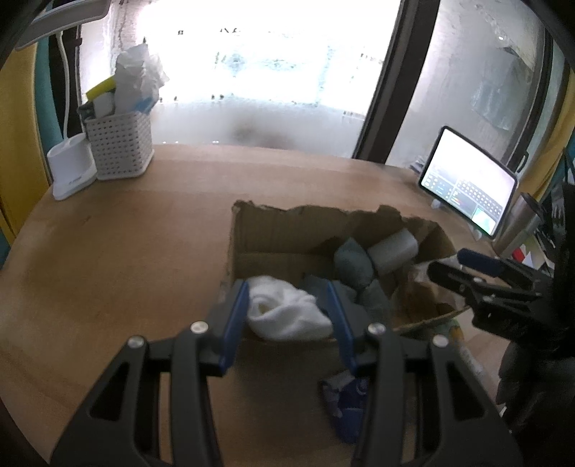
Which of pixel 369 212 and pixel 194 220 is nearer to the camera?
pixel 369 212

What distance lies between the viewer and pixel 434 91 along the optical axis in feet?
1.317

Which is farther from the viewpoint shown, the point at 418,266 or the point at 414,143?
the point at 414,143

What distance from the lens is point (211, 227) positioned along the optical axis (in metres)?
0.259

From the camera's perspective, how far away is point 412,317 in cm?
21.6

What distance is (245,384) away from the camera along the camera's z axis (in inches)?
5.86

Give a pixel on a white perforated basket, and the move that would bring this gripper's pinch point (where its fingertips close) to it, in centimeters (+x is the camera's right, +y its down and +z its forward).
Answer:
(120,149), offset (-25.5, -16.4, 12.0)

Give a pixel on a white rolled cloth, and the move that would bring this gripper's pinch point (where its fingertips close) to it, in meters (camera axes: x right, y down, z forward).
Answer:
(288, 316), offset (0.001, 0.014, -0.008)

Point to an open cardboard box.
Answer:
[288, 223]

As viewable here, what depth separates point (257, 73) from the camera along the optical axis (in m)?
0.366

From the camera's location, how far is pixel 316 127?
487mm

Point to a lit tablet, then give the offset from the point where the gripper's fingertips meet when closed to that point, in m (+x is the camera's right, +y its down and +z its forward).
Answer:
[467, 183], offset (0.412, -0.148, 0.233)

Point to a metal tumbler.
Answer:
(518, 223)

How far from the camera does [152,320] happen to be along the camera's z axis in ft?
0.545

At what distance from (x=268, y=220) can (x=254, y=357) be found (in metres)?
0.127

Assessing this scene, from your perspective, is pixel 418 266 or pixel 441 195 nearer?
pixel 418 266

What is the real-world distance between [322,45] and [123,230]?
1.622 feet

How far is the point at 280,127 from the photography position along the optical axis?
473 millimetres

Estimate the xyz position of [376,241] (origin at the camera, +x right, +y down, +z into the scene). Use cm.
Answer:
(10.8, 1.0, 24.7)

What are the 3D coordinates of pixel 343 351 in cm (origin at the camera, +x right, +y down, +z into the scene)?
(2.4, 4.8, 7.8)

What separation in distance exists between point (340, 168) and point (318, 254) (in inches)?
10.22

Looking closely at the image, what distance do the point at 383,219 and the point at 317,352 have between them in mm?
155

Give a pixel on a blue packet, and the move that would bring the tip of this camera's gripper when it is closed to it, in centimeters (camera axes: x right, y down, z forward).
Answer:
[345,402], offset (4.9, 10.4, 0.6)
